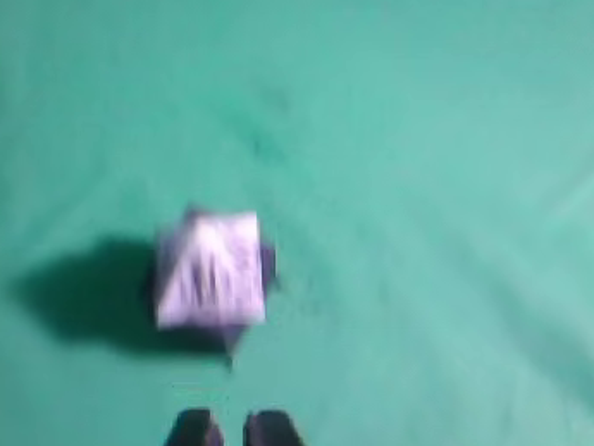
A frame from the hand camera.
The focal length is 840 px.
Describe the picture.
A blurry, pale purple and dark angular object casts a shadow on a green surface, with two dark gripper tips at the bottom edge.

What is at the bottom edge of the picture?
Two dark tips, which look like the gripper's fingers, are there.

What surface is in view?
It is a plain green surface with some faint darker marks.

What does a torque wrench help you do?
It helps you tighten a bolt or nut to a specific torque.

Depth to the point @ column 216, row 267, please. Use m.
0.459 m

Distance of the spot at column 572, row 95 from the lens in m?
0.605 m

